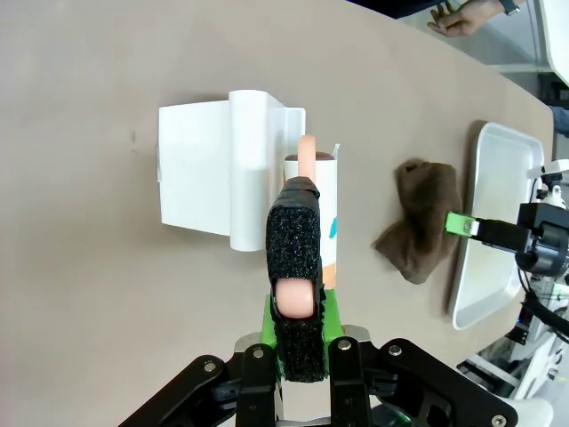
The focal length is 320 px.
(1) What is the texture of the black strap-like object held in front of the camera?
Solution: It has a rough, fuzzy texture with tiny light specks.
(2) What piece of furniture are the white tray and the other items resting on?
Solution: Table
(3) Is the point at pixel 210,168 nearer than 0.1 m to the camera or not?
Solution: No
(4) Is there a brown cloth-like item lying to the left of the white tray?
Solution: Yes, there is.
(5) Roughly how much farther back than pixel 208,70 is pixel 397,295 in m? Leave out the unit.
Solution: 0.185
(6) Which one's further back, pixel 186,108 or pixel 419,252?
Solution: pixel 419,252
